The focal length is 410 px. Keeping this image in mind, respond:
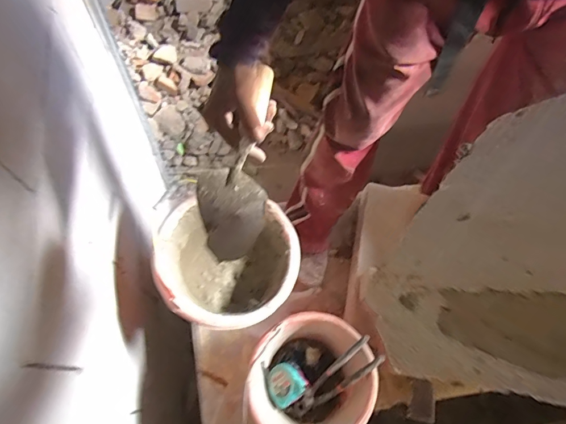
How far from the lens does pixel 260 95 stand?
1.803ft

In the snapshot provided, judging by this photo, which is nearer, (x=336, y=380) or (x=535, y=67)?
(x=535, y=67)

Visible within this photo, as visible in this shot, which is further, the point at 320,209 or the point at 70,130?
the point at 320,209

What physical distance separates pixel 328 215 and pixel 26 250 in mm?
580

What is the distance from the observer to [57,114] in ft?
2.151

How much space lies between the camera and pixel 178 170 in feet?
6.364

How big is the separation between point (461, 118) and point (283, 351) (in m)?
0.653

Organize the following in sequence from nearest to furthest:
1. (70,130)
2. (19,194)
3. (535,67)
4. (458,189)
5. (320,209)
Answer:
1. (458,189)
2. (19,194)
3. (535,67)
4. (70,130)
5. (320,209)

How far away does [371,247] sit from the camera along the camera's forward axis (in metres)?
0.986

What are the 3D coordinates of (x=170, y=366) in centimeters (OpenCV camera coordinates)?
(-41.9, 57.2, 150.1)

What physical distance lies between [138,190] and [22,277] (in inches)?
43.80

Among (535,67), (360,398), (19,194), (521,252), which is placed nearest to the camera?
(521,252)

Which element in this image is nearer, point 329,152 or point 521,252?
point 521,252

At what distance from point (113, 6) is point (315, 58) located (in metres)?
1.257

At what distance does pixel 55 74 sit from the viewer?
661 mm

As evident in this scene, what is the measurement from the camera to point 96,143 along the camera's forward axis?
2.843 ft

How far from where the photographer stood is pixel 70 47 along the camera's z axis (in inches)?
30.87

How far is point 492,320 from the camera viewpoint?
0.244 metres

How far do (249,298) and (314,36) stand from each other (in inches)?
68.28

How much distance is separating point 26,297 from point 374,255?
0.717 meters

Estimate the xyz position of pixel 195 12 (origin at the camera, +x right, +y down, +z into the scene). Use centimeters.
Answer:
(-52.2, -118.9, 234.7)

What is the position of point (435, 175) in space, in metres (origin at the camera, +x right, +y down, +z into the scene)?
(0.379, -0.093, 1.042)

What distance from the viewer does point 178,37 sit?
2.353 metres
